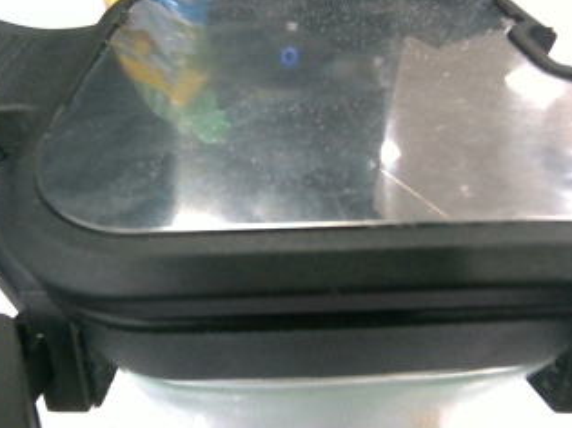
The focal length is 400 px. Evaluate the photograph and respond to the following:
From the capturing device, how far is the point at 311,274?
0.06 meters

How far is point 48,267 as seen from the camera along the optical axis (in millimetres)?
55

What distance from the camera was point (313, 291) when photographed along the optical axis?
5.7cm

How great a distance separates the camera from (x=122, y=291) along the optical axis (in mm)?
54

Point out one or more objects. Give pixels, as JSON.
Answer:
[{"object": "lid", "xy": [324, 124]}]

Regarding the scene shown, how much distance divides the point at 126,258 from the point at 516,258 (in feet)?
0.18

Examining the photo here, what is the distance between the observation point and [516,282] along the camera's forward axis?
0.06m

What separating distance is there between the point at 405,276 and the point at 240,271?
0.02 m

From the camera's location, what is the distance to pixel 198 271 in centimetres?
5.5

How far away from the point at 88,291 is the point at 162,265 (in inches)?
0.45

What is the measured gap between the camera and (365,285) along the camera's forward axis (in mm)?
57

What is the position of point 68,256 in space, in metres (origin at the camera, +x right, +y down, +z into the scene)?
(-0.031, 0.006, 0.055)

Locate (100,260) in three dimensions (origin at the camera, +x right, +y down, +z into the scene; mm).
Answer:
(-26, 7, 54)

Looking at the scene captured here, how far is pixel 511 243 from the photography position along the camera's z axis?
0.187 feet
